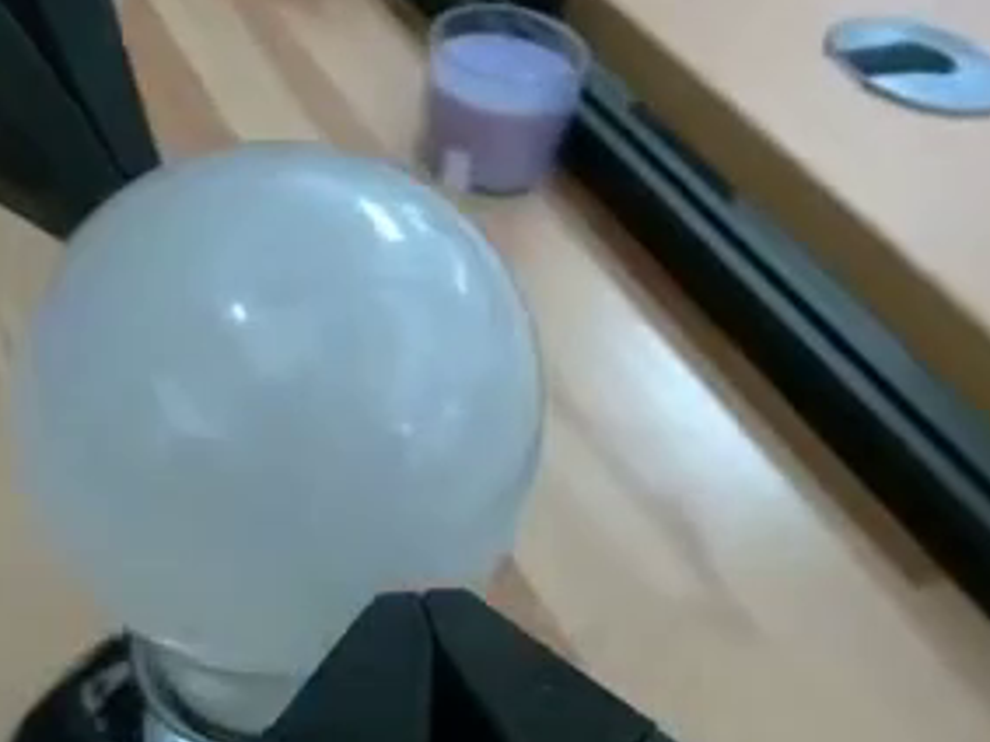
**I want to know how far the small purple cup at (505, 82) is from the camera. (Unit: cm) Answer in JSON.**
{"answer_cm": 36.2}

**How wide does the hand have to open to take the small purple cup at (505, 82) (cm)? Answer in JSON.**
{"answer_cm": 4.9}

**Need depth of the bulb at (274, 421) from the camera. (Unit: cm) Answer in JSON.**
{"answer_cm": 11.3}

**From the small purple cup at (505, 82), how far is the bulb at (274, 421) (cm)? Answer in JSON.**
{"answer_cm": 28.0}

